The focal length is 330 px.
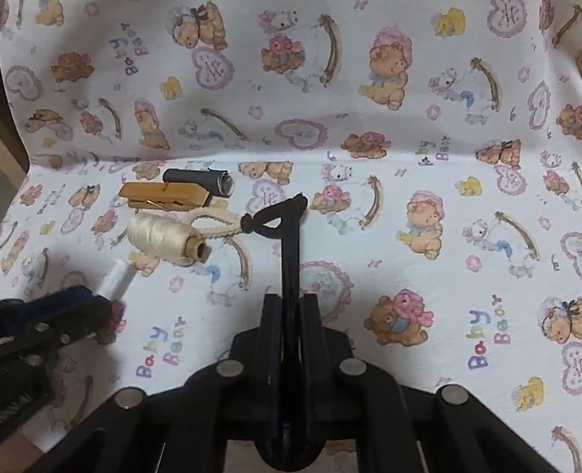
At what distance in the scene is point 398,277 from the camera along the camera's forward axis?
163 millimetres

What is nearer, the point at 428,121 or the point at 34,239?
the point at 428,121

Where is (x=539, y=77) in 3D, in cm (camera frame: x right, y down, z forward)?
(15.3, -9.4, 14.2)

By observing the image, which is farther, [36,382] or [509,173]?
[509,173]

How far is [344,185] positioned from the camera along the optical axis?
8.04 inches

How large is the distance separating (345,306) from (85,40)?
0.22 m

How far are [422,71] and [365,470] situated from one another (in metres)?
0.18

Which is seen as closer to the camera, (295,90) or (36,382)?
(36,382)

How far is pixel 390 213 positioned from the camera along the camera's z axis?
7.36 inches

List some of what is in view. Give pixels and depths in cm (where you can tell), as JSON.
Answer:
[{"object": "braided cream cord", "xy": [225, 230]}, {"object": "thin black plastic strip", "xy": [291, 243], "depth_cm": 17.3}]

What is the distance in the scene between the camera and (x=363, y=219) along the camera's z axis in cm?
18.8

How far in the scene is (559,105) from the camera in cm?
15.8

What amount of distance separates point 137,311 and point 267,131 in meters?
0.14

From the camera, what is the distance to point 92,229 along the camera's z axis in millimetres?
222

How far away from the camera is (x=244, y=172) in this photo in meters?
0.22

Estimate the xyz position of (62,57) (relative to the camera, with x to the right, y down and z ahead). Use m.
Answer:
(-0.149, -0.113, 0.152)

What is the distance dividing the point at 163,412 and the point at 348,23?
17.5 cm

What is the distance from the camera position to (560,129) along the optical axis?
0.17 m
